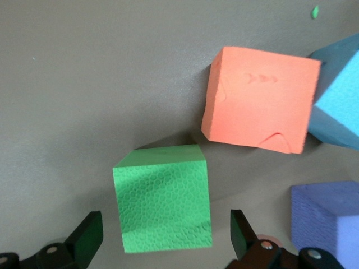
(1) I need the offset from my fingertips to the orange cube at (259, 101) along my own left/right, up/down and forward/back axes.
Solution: Estimate: 2.4 inches to the right, 3.3 inches up and 0.7 inches back.
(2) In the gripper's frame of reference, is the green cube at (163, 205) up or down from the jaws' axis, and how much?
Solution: Jog 0.7 inches up.
